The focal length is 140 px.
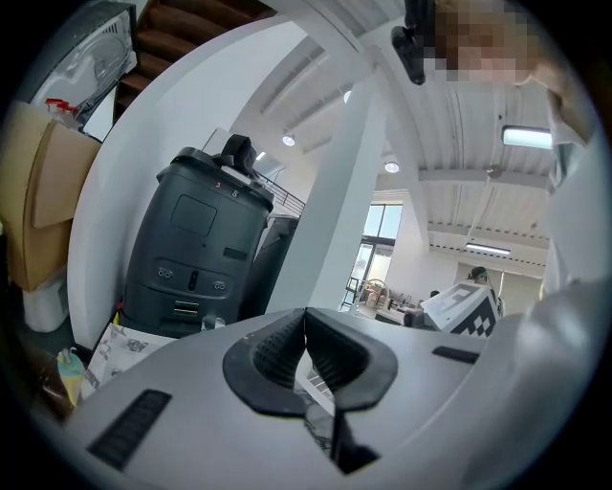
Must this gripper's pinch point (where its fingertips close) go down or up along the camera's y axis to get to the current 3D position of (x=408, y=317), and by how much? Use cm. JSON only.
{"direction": "down", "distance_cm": 3.4}

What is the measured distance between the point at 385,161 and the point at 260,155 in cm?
487.7

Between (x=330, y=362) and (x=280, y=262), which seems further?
(x=280, y=262)

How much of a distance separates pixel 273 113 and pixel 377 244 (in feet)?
21.380

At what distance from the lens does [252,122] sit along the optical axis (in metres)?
4.128

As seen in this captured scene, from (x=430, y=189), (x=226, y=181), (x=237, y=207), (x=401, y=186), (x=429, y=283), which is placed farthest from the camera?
(x=401, y=186)

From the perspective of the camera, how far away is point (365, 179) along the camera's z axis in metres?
0.608

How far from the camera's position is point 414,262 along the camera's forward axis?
4377 millimetres

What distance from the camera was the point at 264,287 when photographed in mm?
937

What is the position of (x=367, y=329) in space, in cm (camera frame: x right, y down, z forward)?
(3.5, 4.9, 6.8)

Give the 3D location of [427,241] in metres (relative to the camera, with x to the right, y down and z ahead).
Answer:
(3.735, 0.039, 3.541)

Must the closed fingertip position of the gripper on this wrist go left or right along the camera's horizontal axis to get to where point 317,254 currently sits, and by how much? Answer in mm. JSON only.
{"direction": "right", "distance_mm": 46}

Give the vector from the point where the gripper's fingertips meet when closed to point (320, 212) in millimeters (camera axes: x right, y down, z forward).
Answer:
(65, -169, 488)

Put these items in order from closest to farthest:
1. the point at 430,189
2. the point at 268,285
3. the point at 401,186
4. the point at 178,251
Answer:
1. the point at 178,251
2. the point at 268,285
3. the point at 430,189
4. the point at 401,186

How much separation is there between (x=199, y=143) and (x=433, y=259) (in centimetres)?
638.5

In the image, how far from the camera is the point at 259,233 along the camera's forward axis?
71.5cm

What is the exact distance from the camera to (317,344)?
0.084 m

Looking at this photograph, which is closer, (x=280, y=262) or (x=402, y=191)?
(x=280, y=262)

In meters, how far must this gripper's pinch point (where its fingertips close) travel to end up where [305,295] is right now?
0.426

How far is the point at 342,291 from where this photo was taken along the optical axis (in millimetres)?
600

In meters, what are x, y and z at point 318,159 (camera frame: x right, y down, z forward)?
(0.637, -3.337, 5.464)

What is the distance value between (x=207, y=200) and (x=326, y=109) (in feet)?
16.053

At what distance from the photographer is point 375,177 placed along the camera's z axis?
663 mm

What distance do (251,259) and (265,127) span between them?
5.803 m

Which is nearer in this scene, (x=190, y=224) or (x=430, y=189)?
(x=190, y=224)

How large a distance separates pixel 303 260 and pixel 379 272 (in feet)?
18.919

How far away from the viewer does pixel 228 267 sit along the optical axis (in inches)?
23.11
